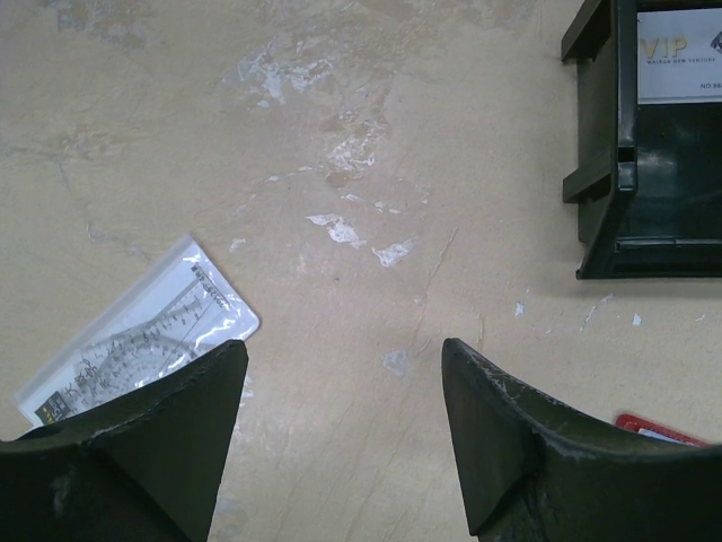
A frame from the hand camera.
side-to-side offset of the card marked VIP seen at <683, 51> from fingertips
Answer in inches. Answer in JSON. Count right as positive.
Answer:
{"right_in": 8.0}
